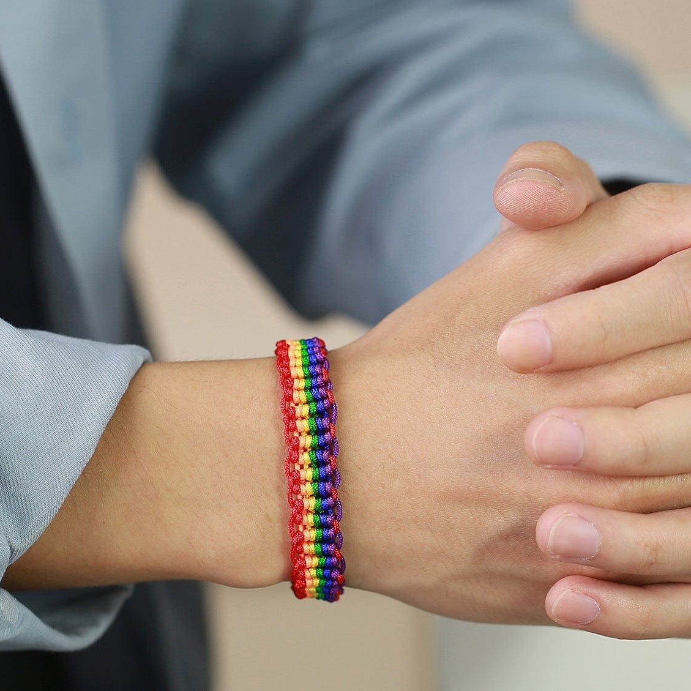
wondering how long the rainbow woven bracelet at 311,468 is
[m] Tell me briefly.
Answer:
Somewhere around 0.06 metres.
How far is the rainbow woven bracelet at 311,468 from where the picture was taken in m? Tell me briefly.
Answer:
0.30 metres.
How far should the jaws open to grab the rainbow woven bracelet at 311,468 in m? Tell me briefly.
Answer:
Somewhere near 0.01 metres.
